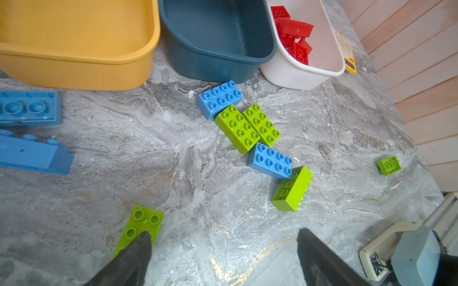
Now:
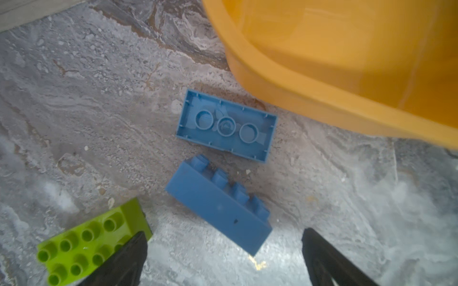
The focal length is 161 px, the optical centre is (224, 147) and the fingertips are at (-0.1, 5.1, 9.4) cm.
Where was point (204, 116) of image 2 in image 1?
out of view
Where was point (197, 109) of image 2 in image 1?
out of view
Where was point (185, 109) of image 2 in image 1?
out of view
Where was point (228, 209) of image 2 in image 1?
[13, 145]
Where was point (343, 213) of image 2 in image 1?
[138, 138]
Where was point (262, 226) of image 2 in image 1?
[49, 147]
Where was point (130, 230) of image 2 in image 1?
out of view
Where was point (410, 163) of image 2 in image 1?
[165, 101]
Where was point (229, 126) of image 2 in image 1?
[16, 106]
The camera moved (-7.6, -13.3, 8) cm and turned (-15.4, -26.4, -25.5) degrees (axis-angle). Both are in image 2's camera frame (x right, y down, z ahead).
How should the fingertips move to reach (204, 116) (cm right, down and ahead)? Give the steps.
Match in image 1: out of view, so can't triangulate
Depth ≈ 11.3 cm
Right of the camera ≈ -1.4 cm
Down from the camera ≈ -2.0 cm
From the fingertips = (right, down, depth) − fingertips = (-1.4, -2.0, 11.3) − (-0.1, 5.1, 9.4) = (-1.3, -7.1, 1.9) cm
Between the fingers? no
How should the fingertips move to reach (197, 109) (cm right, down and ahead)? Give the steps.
Match in image 1: out of view, so can't triangulate
Depth ≈ 11.3 cm
Right of the camera ≈ -1.9 cm
Down from the camera ≈ -2.5 cm
From the fingertips = (right, down, depth) − fingertips = (-1.9, -2.5, 11.3) − (-0.1, 5.1, 9.4) = (-1.8, -7.6, 1.9) cm
Between the fingers? no
